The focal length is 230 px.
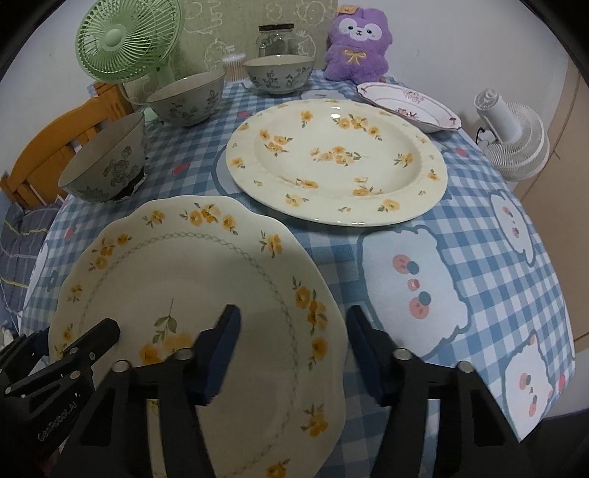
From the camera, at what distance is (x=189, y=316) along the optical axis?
0.424ft

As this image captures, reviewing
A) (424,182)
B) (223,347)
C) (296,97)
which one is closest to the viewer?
(223,347)

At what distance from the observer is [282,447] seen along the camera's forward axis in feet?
0.25

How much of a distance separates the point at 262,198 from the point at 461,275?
0.16m

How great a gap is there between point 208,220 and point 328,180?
0.348 ft

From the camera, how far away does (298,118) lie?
226 millimetres

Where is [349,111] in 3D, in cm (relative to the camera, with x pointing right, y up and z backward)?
(6.7, 16.8, -22.6)

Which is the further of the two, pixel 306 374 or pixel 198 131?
pixel 198 131

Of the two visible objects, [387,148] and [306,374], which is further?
[387,148]

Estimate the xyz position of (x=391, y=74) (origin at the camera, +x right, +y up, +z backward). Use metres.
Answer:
(0.264, 0.476, -0.421)

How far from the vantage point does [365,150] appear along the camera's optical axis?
21.2 centimetres

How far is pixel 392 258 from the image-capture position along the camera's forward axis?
154 mm

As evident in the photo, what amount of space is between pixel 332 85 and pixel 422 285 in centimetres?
41.7

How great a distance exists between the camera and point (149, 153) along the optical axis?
0.839 ft

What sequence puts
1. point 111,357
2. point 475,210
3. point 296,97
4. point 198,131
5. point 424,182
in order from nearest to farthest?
point 111,357 < point 424,182 < point 475,210 < point 198,131 < point 296,97

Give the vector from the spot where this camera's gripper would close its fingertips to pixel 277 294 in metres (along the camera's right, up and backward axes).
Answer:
(-0.009, 0.014, 0.007)

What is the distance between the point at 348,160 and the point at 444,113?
0.820 feet

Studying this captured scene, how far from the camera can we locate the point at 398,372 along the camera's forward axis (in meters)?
0.07

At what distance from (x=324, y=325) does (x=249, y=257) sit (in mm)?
62

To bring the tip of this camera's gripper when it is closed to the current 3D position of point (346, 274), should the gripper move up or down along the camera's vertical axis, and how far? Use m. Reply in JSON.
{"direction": "up", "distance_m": 0.022}

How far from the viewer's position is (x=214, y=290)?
0.447 feet

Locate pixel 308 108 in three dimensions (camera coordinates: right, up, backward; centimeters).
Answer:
(1.8, 17.0, -22.7)

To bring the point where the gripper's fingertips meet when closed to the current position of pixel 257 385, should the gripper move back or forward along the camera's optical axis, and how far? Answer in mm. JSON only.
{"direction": "back", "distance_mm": 25}

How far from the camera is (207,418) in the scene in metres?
0.10

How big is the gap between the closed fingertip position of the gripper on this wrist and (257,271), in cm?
3.4

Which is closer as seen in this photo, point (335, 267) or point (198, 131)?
point (335, 267)

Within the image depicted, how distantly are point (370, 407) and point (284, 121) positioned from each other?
0.27 m
